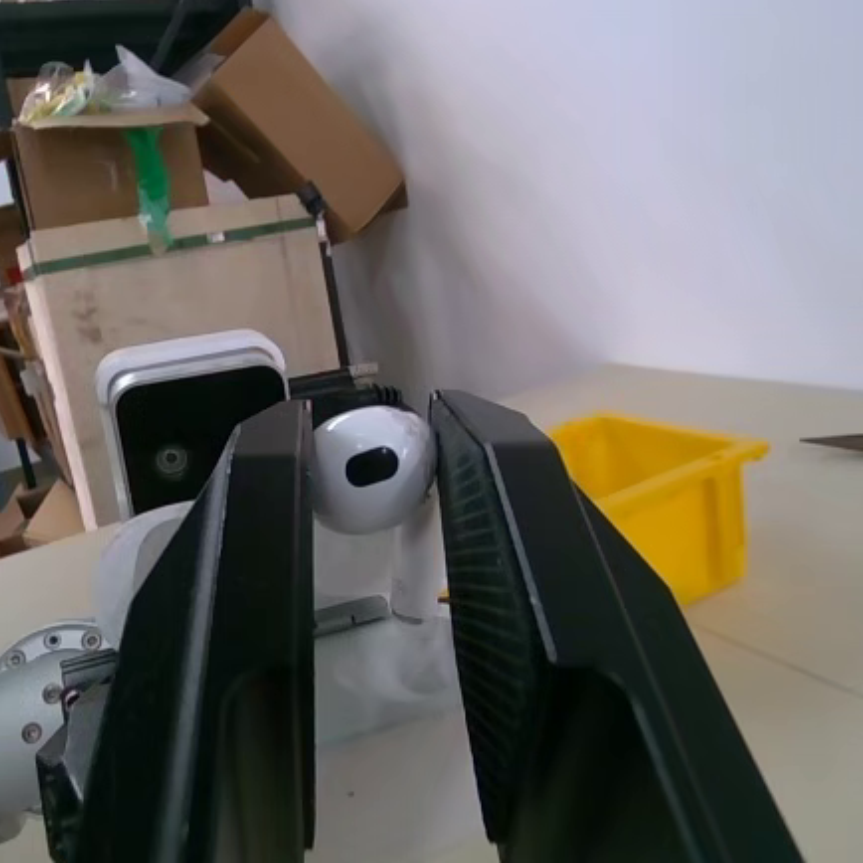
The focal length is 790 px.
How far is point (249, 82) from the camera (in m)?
1.045
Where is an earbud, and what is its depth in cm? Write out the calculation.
Location: (368, 472)
Opposite edges: (373, 406), (373, 531)
Size in pixels = 531 - 406 = 125 px
Physical size ~ 1.5 cm
Distance from the camera = focal length * physical size / size in pixels = 790 * 1.5 / 125 = 9.5 cm
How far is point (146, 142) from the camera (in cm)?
101.1
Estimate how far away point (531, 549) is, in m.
0.065
